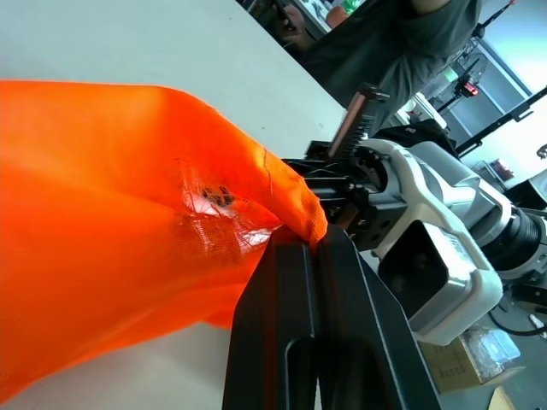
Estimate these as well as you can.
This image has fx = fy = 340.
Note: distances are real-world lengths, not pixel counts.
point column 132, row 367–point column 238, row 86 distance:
296 mm
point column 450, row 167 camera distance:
230 mm
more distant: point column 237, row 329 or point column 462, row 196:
Point column 462, row 196
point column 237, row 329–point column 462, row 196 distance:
203 mm
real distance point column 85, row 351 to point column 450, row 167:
232 mm
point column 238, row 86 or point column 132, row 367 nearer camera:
Point column 132, row 367
